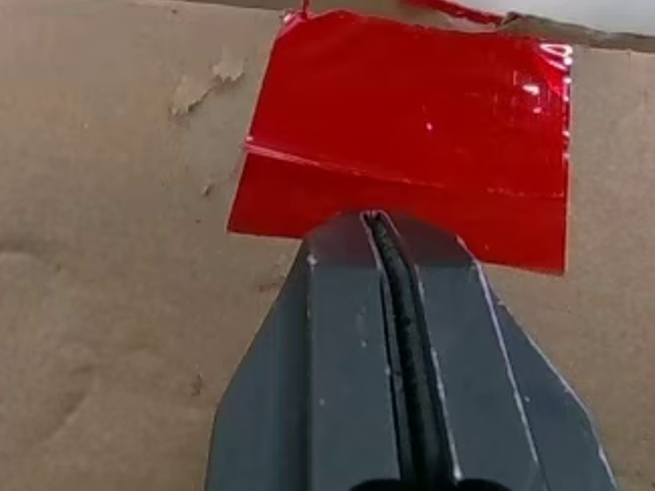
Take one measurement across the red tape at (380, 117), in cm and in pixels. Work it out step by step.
Real size ≈ 4.6 cm
Opposite edges: (258, 102), (569, 141)
Apparent size = √((569 - 258)² + (141 - 102)²) = 313 px
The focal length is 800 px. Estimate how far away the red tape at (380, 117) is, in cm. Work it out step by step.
Distance = focal length · real size / apparent size = 800 · 4.6 / 313 = 11.8 cm
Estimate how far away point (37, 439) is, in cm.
9.1
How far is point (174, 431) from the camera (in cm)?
9.0
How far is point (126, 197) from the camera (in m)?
0.110
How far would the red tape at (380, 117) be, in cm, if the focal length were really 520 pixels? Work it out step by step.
Distance = focal length · real size / apparent size = 520 · 4.6 / 313 = 7.6 cm
